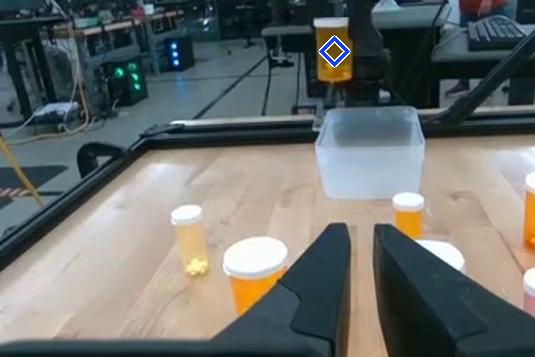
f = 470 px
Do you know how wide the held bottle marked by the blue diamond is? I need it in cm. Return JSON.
{"result_cm": 4.2}

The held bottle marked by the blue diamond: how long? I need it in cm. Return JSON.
{"result_cm": 7.8}

